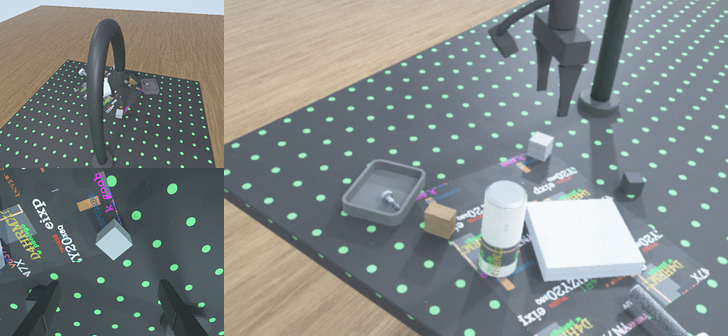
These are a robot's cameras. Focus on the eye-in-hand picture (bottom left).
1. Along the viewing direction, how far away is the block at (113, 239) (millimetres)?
201
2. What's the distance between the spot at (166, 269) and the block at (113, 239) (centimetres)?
12
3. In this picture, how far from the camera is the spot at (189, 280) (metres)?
0.28
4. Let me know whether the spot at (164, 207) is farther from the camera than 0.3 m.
no
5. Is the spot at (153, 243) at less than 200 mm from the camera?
no
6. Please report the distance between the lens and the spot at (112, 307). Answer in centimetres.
31
